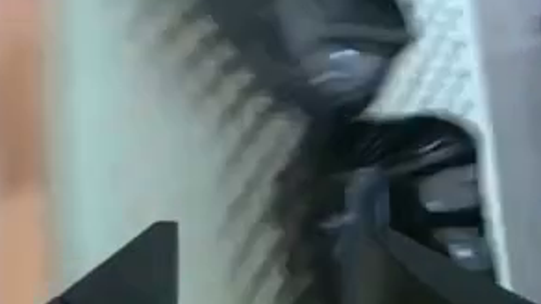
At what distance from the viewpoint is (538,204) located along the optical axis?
238.1 cm

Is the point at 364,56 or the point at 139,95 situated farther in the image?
the point at 364,56

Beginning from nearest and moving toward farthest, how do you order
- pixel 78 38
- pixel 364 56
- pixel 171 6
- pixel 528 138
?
pixel 78 38 < pixel 171 6 < pixel 364 56 < pixel 528 138

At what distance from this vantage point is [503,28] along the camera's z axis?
7.972ft

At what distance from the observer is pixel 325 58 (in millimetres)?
209

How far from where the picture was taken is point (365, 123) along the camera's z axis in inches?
8.31

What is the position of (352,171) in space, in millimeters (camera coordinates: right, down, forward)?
(25, 6, 192)

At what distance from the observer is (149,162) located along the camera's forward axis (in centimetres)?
18.1

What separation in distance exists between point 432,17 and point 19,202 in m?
0.22

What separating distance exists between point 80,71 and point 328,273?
0.09 m

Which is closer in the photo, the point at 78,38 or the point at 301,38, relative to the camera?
the point at 78,38

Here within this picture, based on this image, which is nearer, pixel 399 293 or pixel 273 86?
pixel 399 293

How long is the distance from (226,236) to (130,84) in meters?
0.06

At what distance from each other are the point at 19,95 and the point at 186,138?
161mm

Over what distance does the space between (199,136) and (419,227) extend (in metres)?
0.08

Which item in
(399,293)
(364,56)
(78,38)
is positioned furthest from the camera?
(364,56)

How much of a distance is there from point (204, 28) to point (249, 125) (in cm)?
3.6

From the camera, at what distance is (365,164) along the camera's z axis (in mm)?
198

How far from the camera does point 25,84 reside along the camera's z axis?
31.2 cm

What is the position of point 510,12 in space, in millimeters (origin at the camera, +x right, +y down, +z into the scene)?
(948, -559, 2485)

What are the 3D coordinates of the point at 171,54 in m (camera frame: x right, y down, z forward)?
(-0.032, -0.031, 0.192)

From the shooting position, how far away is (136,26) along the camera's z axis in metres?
0.18

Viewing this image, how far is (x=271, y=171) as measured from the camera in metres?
0.21
